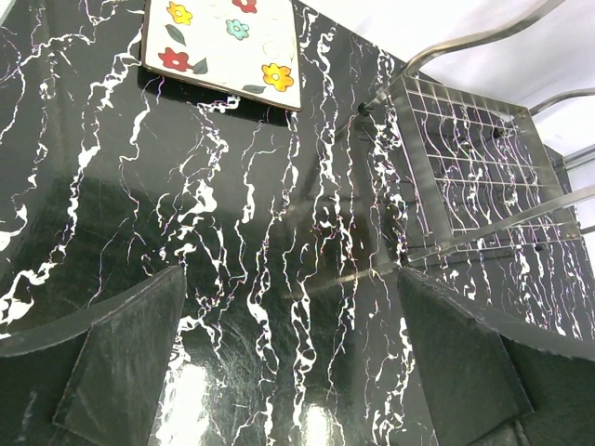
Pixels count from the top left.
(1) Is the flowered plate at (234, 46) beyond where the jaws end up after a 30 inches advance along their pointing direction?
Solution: no
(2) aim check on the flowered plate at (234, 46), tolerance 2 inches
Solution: no
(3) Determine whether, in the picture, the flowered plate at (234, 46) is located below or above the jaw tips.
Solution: above
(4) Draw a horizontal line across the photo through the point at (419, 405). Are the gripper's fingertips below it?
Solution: no
